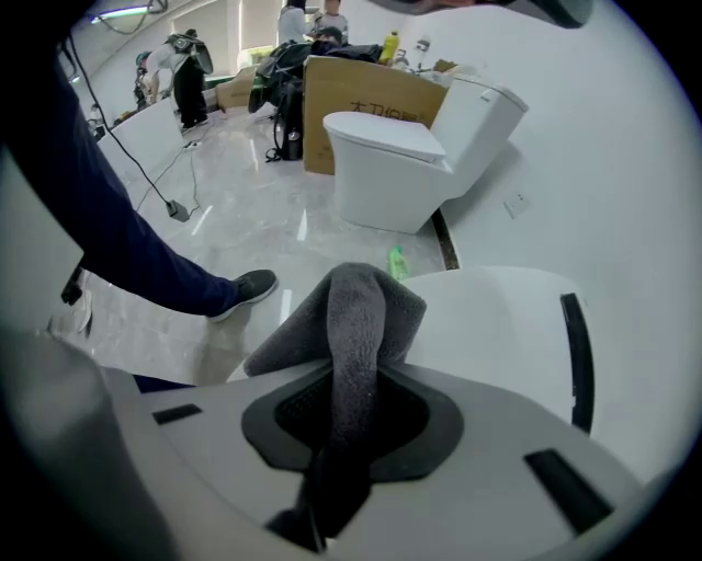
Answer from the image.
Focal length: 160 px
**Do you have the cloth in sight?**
yes

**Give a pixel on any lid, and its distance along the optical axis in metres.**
(x=386, y=134), 0.430 m

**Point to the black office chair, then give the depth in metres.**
I can't spot any black office chair.

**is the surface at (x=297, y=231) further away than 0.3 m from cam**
yes

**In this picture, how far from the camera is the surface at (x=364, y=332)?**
0.096 m

